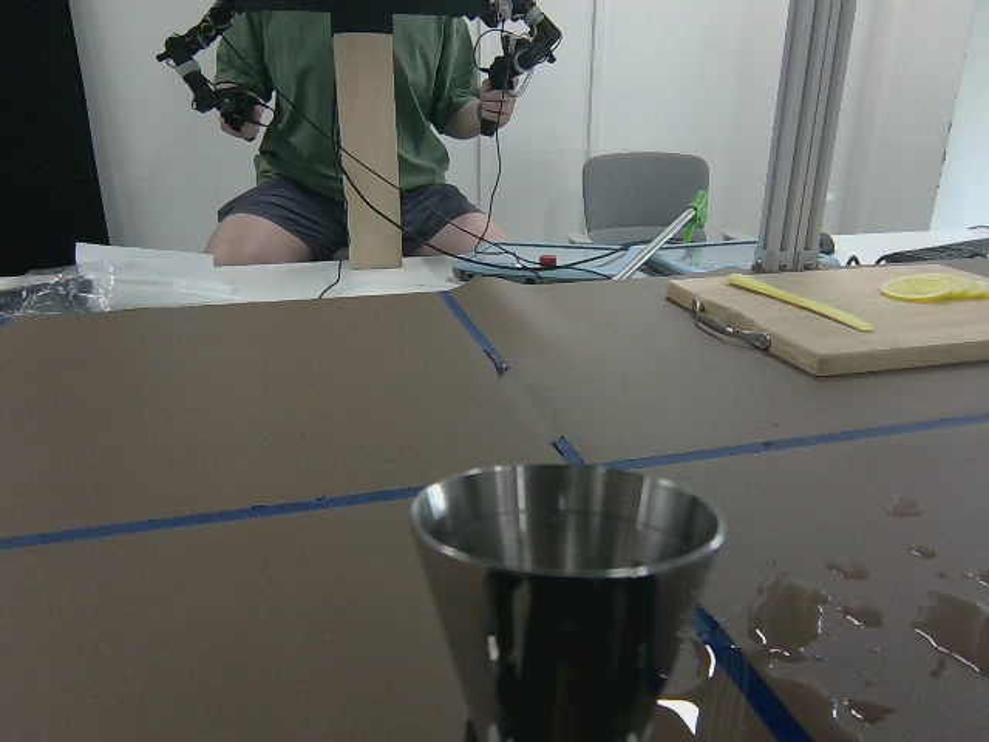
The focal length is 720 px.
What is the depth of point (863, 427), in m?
0.434
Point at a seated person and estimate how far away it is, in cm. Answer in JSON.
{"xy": [297, 116], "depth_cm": 149.9}
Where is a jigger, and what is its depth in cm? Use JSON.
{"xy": [566, 588], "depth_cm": 15.0}
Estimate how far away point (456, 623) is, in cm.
16.7
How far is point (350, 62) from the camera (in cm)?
119.7
